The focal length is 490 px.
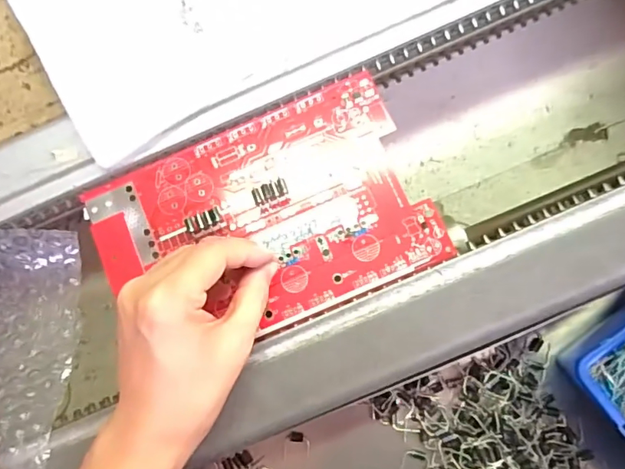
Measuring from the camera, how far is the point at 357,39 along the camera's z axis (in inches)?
12.27

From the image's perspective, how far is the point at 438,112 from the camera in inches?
16.46

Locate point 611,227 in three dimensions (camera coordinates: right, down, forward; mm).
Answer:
(167, -4, 285)

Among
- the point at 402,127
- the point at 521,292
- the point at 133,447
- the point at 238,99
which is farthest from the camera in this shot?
the point at 402,127

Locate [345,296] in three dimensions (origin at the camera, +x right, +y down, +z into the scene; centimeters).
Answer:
(1.9, 3.7, 29.2)

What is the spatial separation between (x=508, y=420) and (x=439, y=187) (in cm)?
18.2

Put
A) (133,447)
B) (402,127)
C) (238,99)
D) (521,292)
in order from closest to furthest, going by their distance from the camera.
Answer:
(133,447)
(521,292)
(238,99)
(402,127)

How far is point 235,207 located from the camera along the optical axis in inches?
11.94

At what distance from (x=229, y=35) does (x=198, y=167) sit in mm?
84

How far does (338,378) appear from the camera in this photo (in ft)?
0.895

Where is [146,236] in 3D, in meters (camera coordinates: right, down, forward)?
(-0.104, 0.001, 0.302)

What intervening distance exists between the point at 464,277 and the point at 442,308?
22mm

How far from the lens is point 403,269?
29.3 centimetres

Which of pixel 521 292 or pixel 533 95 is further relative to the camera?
pixel 533 95

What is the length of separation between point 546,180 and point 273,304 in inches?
10.05

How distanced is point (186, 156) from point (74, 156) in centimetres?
7.0

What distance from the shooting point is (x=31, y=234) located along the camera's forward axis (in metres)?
0.308

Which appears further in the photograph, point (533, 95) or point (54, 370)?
point (533, 95)

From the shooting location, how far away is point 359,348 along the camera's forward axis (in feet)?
0.897

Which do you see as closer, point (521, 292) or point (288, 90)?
point (521, 292)

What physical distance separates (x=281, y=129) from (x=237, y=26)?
0.226ft

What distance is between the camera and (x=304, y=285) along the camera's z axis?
295mm

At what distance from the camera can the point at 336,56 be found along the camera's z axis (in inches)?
12.30
